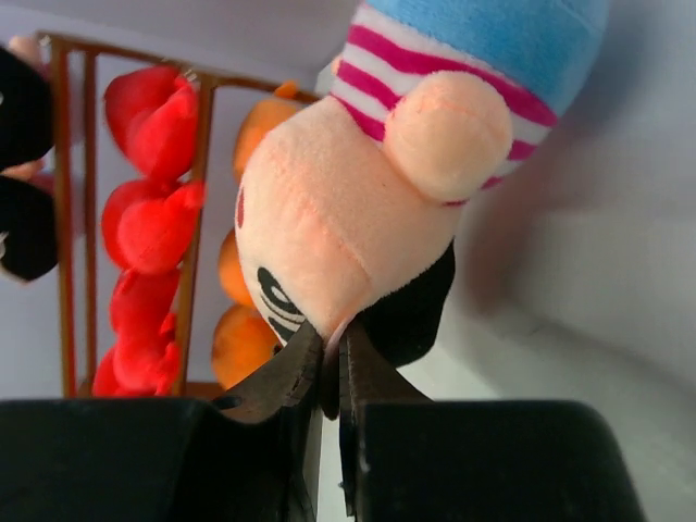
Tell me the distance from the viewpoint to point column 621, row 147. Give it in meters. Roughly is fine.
Close to 0.13 meters.
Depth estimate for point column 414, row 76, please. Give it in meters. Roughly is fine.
I'd estimate 0.12 meters.
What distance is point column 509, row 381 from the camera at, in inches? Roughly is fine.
It's roughly 7 inches from the lens.
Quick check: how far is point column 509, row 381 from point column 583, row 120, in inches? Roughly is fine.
The distance is about 4 inches.
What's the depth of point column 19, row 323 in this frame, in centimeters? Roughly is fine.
Close to 76 centimeters.
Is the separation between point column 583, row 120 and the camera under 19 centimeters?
Yes.
